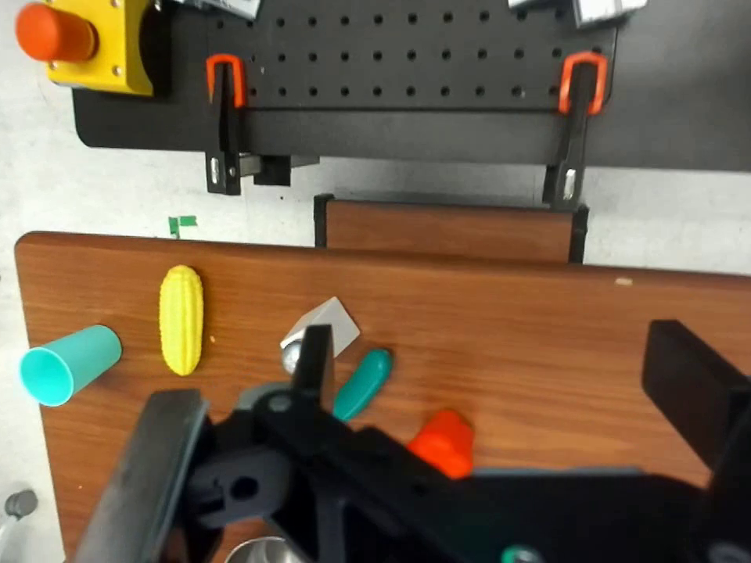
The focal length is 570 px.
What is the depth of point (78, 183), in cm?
142.0
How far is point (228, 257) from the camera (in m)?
0.47
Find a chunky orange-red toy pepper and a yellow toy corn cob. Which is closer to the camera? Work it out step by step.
Chunky orange-red toy pepper: pixel (447, 444), depth: about 39.2 cm
Yellow toy corn cob: pixel (181, 321), depth: about 46.5 cm
Compare the depths: 39.2 < 46.5
Closer: chunky orange-red toy pepper
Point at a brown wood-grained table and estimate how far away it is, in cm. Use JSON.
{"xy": [498, 312], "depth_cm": 42.2}
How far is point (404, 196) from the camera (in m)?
1.23
